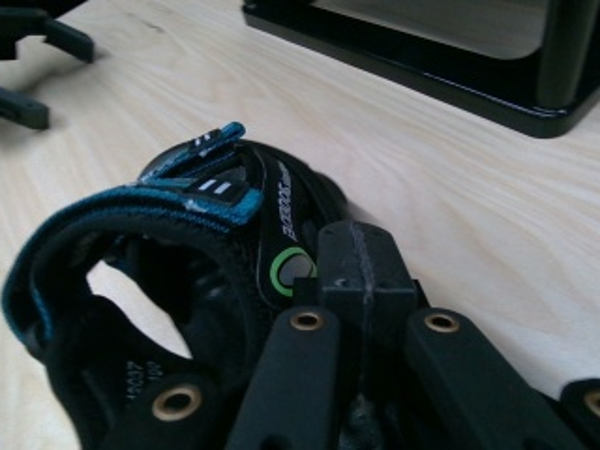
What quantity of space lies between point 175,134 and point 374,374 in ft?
0.771

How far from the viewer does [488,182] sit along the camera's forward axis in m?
0.179

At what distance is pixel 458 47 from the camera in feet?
0.726

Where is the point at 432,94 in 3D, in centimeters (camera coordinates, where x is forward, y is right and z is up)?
(22.0, 7.2, 7.1)

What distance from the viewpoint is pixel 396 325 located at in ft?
0.252

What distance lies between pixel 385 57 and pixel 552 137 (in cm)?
10.3

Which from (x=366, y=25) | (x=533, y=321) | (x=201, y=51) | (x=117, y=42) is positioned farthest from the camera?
(x=117, y=42)

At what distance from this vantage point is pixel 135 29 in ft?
1.332

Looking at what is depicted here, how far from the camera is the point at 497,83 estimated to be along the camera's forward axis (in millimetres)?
196

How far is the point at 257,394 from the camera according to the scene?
54 mm

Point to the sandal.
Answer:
[197,225]

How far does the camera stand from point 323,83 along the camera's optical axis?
0.849ft

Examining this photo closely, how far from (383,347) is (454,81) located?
173 mm

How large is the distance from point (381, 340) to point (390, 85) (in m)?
0.195

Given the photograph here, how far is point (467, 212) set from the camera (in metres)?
0.173

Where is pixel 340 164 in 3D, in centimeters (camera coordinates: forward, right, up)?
(21.2, 2.1, 3.2)

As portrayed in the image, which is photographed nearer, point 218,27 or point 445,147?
point 445,147

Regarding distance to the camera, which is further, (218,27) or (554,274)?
(218,27)
